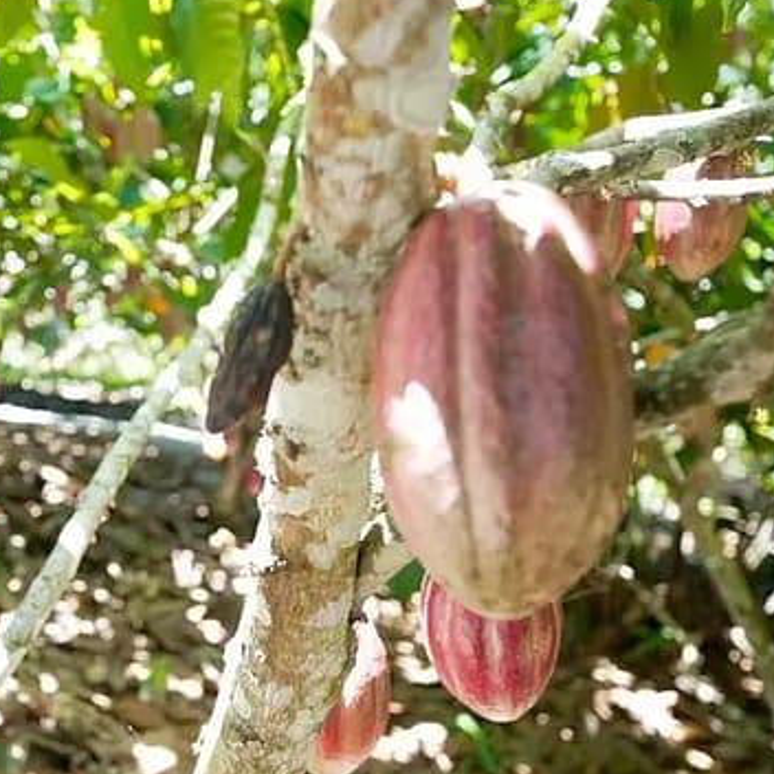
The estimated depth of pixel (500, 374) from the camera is 71.3 centimeters.
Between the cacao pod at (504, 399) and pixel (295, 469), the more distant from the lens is pixel (295, 469).
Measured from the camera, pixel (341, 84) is 73.1 centimeters away.
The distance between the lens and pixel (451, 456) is 72.2 centimeters.
